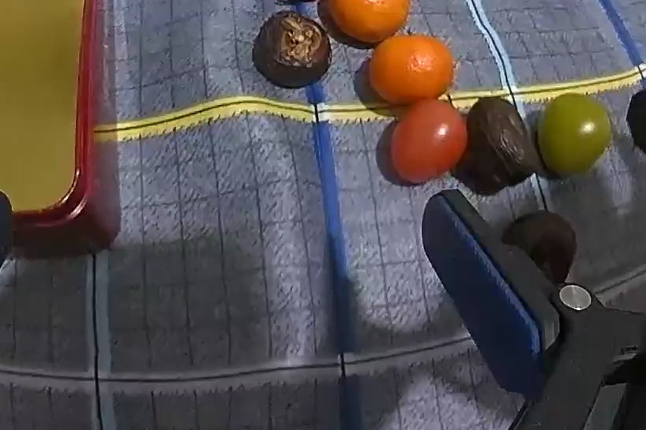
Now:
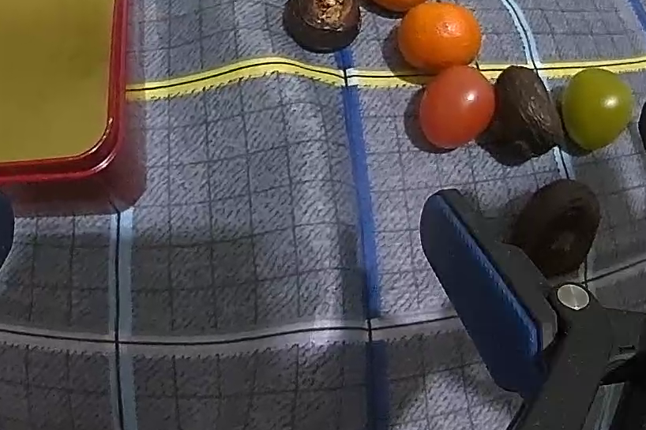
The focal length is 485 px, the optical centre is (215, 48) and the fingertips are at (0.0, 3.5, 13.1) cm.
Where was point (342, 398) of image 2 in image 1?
out of view
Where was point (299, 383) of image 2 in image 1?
[273, 419]
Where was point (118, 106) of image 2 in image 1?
[86, 153]
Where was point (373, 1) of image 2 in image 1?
[344, 33]
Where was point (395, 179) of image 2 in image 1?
[367, 214]
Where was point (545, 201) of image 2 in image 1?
[520, 233]
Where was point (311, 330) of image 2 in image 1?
[283, 369]
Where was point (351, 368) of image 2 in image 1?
[324, 404]
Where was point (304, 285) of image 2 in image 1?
[275, 325]
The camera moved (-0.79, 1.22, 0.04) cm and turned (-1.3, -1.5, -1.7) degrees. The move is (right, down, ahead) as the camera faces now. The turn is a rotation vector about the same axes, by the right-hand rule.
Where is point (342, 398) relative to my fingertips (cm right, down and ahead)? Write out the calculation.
In image 1: out of view, so can't triangulate
Estimated depth ≈ 12.6 cm
Right of the camera ≈ 4.2 cm
Down from the camera ≈ 11.5 cm
From the fingertips = (right, down, depth) - fingertips = (4.2, 11.5, 12.6) - (0.0, 3.5, 13.1) = (4.2, 8.0, -0.5) cm
Between the fingers? no
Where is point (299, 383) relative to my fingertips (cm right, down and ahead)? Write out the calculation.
In image 1: (273, 419)
Lens distortion: too large to triangulate
Estimated depth ≈ 13.1 cm
Right of the camera ≈ 2.8 cm
Down from the camera ≈ 11.0 cm
From the fingertips = (right, down, depth) - fingertips = (2.8, 11.0, 13.1) - (0.0, 3.5, 13.1) = (2.8, 7.5, 0.0) cm
Between the fingers? no
